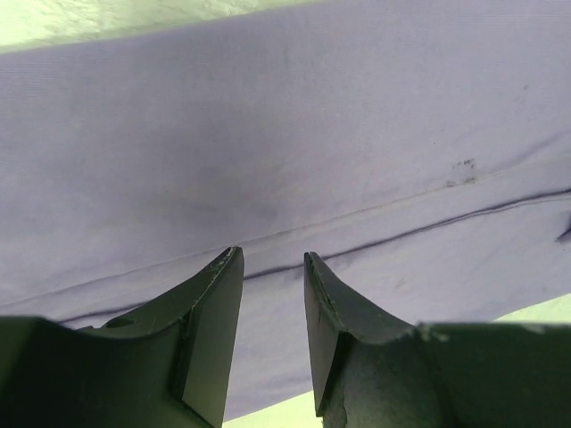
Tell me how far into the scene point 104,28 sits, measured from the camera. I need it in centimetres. 12.0 cm
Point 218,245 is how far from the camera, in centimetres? 18.0 cm
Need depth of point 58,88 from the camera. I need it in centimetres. 12.5 cm
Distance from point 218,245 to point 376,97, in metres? 0.106 m
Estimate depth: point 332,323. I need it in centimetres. 7.5 cm
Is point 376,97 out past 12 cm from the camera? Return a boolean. True
